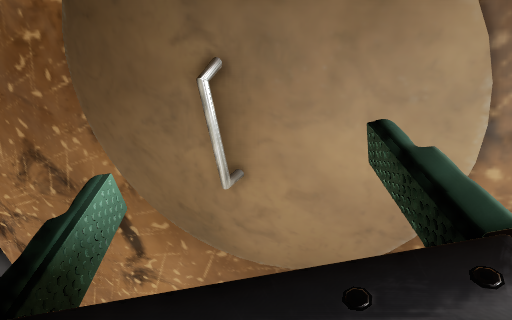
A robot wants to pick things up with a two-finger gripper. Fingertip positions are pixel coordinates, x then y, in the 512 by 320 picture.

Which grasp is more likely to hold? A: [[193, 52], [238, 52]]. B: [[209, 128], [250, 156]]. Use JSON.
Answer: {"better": "B", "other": "slips"}

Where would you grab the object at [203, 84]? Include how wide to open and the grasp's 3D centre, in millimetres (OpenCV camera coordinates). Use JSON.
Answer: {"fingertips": [[205, 125], [248, 121]], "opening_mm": 37, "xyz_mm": [-21, -26, 248]}

